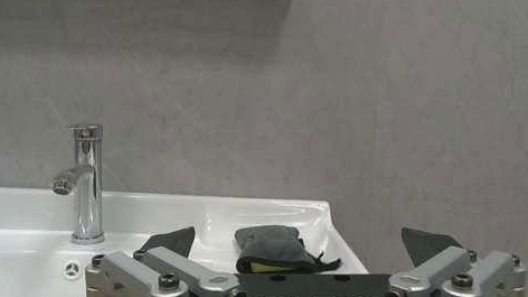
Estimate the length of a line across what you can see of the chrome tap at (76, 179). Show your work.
Physical size ≈ 18.8 cm
Edge pixels: (76, 126), (77, 243)
Size in pixels = √((77 − 76)² + (243 − 126)²) = 117 px
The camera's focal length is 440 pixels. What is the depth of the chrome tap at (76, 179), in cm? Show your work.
Depth = focal length × physical size ÷ size in pixels = 440 × 18.8 ÷ 117 = 70.7 cm
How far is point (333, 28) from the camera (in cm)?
76.9
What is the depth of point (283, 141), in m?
0.774
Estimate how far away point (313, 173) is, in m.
0.782
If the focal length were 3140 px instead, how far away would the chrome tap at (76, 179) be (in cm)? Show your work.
Depth = focal length × physical size ÷ size in pixels = 3140 × 18.8 ÷ 117 = 504.5 cm
